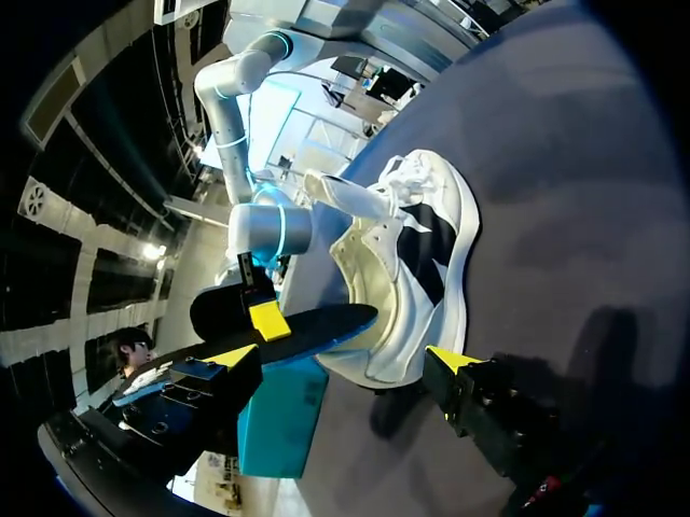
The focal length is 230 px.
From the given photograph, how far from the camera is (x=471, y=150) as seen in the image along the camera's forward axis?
0.232m

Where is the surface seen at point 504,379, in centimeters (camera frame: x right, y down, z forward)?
(5.7, 4.1, 5.8)

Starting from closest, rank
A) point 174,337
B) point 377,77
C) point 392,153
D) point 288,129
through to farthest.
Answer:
1. point 392,153
2. point 377,77
3. point 288,129
4. point 174,337

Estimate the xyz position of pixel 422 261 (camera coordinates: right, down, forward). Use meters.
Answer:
(0.066, -0.002, 0.183)

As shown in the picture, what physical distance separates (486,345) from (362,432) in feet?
0.703

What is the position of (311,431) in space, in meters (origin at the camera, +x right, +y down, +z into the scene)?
(-0.065, 0.345, 0.375)

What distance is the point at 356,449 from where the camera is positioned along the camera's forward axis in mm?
248

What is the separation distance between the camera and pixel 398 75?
5.764ft

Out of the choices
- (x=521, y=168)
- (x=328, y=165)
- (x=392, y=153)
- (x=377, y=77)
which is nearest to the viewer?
(x=521, y=168)

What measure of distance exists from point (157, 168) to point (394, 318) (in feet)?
22.368

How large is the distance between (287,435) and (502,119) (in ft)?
2.070

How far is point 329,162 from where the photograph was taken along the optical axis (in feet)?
11.849

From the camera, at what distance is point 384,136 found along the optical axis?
534 millimetres

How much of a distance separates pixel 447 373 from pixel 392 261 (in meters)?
0.107

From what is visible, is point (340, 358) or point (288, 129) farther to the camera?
point (288, 129)

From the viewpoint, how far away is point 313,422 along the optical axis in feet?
1.246

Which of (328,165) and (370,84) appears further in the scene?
(328,165)

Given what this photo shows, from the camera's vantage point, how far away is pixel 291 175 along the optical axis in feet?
12.356

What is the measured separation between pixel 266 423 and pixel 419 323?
0.376m

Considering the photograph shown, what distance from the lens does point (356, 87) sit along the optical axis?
2.231m

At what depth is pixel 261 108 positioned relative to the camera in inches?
66.09

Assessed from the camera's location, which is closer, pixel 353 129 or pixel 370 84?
pixel 370 84

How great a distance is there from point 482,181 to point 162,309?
8.279 meters
